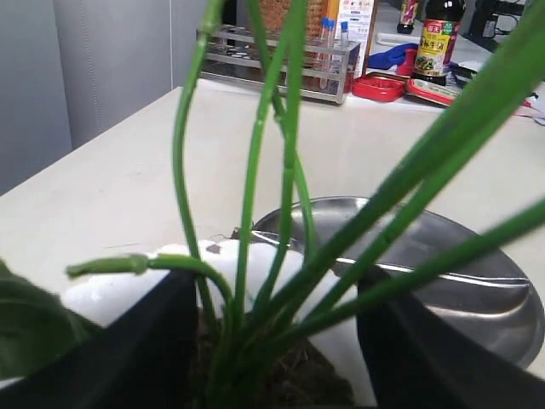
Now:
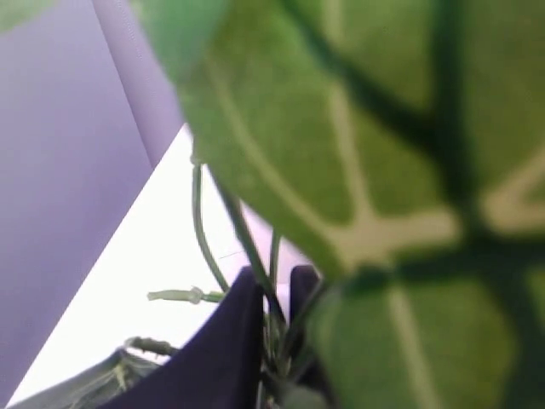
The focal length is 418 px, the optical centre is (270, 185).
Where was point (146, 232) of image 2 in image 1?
[28, 210]
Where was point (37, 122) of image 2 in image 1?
out of view
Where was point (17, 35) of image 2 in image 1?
out of view
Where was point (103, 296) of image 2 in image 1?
out of view
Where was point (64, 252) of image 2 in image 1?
out of view
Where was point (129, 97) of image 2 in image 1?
[73, 116]
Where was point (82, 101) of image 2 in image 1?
[14, 100]
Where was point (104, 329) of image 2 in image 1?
out of view
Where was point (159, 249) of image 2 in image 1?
[37, 228]
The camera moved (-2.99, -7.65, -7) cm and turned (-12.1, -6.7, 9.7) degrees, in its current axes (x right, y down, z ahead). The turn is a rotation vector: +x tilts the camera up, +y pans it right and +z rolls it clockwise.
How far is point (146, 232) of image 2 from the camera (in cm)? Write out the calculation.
Match in image 1: (28, 210)
Lens distortion: small
With the camera's turn undone = (28, 210) rotated by (12.1, 6.7, -9.7) degrees = (89, 157)
Parallax in y = 157 - 232 = -75 px
Pixels from centre = 157 - 185 = -28 px
Depth = (focal length · move down - pixels from centre · move ahead) / parallax = (418 · (-7.65) - (-28) · (-7)) / (-75) = (-3197.7 - 196) / (-75) = -3393.7 / (-75) = 45.2 cm
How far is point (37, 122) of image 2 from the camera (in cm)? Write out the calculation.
Match in image 1: out of view, so can't triangulate
Estimated depth ≈ 72.9 cm
